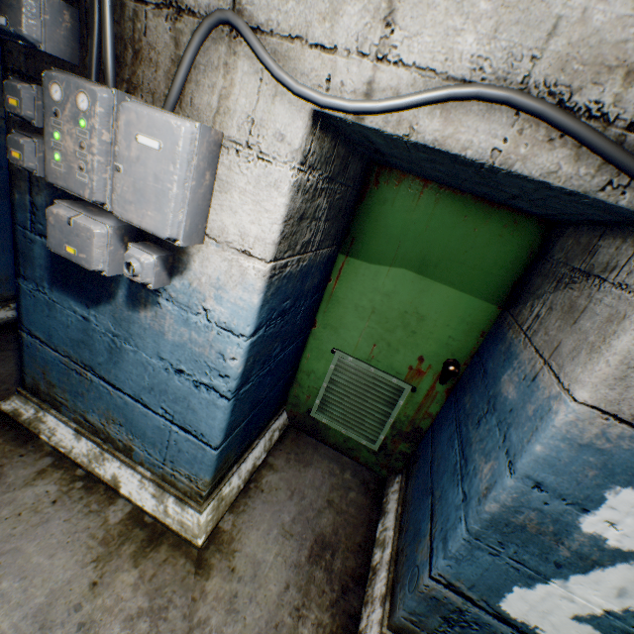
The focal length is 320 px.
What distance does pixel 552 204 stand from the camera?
1.15 meters

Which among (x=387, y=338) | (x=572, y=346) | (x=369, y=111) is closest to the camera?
(x=369, y=111)

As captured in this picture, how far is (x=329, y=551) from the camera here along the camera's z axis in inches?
75.4

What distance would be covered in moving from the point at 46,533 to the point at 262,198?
1923 millimetres

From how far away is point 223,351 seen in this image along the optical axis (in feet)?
4.51

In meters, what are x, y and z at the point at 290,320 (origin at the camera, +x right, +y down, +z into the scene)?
(-0.15, 0.02, 1.79)

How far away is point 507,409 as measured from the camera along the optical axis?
1.33 m

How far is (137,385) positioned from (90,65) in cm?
135

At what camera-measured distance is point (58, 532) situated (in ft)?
5.19

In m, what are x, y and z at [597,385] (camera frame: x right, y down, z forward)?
(0.82, 0.20, 0.93)

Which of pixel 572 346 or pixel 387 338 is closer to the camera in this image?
pixel 572 346

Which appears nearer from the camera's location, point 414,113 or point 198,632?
point 414,113

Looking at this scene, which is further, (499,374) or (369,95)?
(499,374)

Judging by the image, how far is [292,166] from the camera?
105 centimetres

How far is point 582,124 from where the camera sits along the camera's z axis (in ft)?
2.40

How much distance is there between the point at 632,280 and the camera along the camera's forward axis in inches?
37.4

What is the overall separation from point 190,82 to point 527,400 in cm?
168

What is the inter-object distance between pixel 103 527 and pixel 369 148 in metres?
2.30

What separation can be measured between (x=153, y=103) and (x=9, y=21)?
0.49 metres

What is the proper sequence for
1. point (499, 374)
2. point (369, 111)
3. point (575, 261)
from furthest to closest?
point (499, 374) > point (575, 261) > point (369, 111)

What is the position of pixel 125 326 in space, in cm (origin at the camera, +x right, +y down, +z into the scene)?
(-93, 5, 154)

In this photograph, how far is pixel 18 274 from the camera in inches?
67.4

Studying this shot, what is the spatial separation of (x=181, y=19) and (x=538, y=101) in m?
1.09
